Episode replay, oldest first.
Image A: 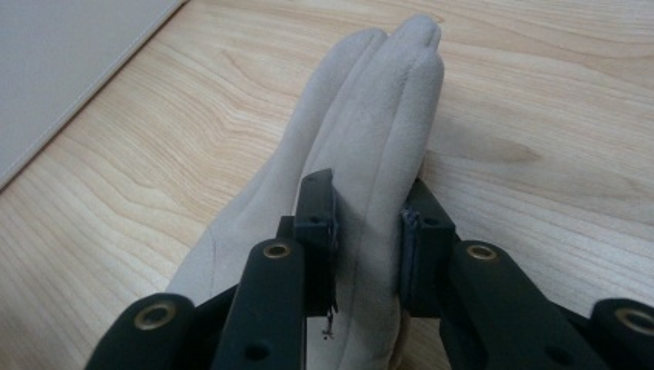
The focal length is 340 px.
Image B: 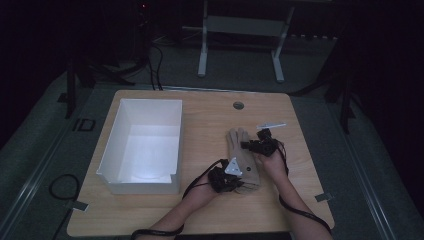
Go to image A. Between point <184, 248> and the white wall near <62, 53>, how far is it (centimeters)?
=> 16.0 cm.
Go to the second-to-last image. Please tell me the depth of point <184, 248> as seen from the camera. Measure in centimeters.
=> 15.8 cm.
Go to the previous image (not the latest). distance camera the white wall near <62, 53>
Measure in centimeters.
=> 21.0 cm.
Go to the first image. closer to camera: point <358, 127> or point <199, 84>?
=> Point <358, 127>.
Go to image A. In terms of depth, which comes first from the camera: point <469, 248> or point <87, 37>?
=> Point <469, 248>.
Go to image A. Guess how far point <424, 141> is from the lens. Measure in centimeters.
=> 8.7 cm.
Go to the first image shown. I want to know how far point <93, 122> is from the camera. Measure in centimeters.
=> 22.3 cm.
